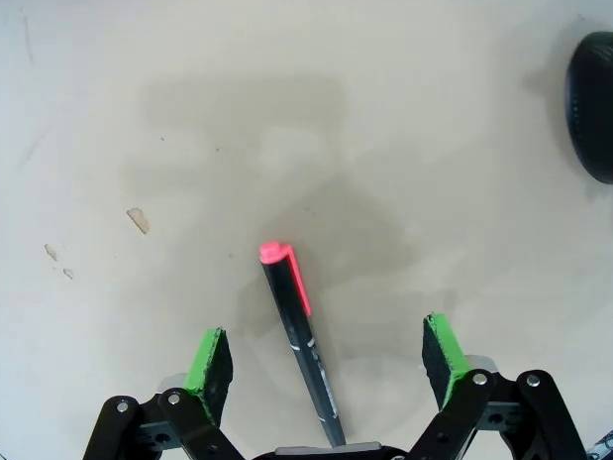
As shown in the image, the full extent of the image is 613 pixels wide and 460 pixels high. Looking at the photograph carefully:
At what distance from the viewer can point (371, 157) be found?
0.450 feet

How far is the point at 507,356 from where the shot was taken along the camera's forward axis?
17.2 cm

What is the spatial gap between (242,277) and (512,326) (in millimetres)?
142

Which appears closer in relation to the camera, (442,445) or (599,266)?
(442,445)

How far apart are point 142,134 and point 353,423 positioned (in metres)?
0.184

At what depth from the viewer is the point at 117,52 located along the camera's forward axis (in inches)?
4.74

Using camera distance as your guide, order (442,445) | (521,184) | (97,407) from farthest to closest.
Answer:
(97,407) > (521,184) > (442,445)

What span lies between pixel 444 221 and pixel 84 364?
0.207 meters

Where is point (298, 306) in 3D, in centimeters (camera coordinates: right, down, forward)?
(-0.3, 3.2, 14.6)

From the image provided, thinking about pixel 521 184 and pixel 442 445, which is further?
pixel 521 184

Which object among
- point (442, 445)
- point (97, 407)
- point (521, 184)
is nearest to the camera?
point (442, 445)

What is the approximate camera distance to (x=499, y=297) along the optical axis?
6.25 inches

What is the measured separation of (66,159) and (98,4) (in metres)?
0.070

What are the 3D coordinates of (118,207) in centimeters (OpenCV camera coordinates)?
(-8.2, -1.0, 14.2)

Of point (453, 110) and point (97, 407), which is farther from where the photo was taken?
point (97, 407)

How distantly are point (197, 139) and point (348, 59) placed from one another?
0.066m

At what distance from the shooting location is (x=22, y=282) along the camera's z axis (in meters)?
0.153

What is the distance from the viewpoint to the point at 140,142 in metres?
0.133

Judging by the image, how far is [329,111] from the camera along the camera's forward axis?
13.1 centimetres

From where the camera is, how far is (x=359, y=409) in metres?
0.180

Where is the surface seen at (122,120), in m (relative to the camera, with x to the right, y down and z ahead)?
(-0.076, -0.045, 0.130)

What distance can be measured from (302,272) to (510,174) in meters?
0.102

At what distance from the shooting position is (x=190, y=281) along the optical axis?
15.3cm
